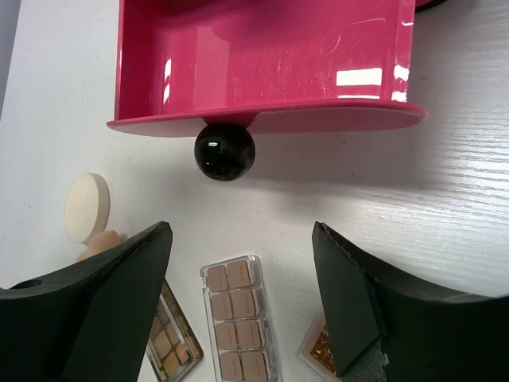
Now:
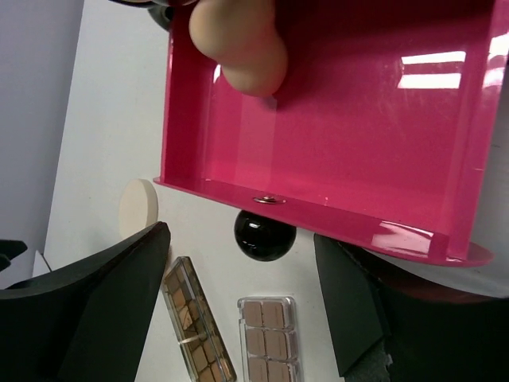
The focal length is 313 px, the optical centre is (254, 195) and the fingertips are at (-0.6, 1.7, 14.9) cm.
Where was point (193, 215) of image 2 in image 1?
[149, 199]
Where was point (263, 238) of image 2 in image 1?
[223, 156]
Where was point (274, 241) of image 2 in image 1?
[233, 159]
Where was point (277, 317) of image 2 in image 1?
[242, 275]
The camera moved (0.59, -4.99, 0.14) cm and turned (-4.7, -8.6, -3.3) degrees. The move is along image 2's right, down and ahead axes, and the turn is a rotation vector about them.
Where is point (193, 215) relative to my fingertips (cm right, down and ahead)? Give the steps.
Match in image 1: (149, 199)
Lens distortion: small
With the camera's turn undone = (149, 199) rotated by (4.7, 8.6, 3.3) degrees = (200, 169)
Shift in y = 169 − 215 = -46 px
Pixels from centre = 169 − 195 = -26 px
Depth = (focal length × move down − pixels from centre × move ahead) / shift = (313 × (-4.99) − (-26) × 0.14) / (-46) = (-1561.87 − (-3.64)) / (-46) = -1558.23 / (-46) = 33.9 cm
Right of the camera = (x − centre x) × depth / focal length = (193 − 254) × 33.9 / 313 = -6.6 cm
Down from the camera = (y − centre y) × depth / focal length = (215 − 195) × 33.9 / 313 = 2.2 cm
From the fingertips = (right, down, depth) − fingertips = (-6.6, 2.2, 33.9) − (-0.6, 1.7, 14.9) = (-6.0, 0.5, 19.0) cm
Between the fingers? no
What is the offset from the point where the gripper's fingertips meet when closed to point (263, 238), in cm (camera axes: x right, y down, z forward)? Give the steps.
Match in image 1: (223, 156)
Lens distortion: small
With the camera's turn undone = (223, 156) rotated by (4.7, 8.6, 3.3) degrees = (273, 129)
Shift in y = 129 − 238 = -109 px
Pixels from centre = 129 − 195 = -66 px
Depth = (focal length × move down − pixels from centre × move ahead) / shift = (313 × (-4.99) − (-66) × 0.14) / (-109) = (-1561.87 − (-9.24)) / (-109) = -1552.63 / (-109) = 14.2 cm
Right of the camera = (x − centre x) × depth / focal length = (263 − 254) × 14.2 / 313 = 0.4 cm
Down from the camera = (y − centre y) × depth / focal length = (238 − 195) × 14.2 / 313 = 2.0 cm
From the fingertips = (right, down, depth) − fingertips = (0.4, 2.0, 14.2) − (-0.6, 1.7, 14.9) = (1.0, 0.3, -0.7) cm
Between the fingers? yes
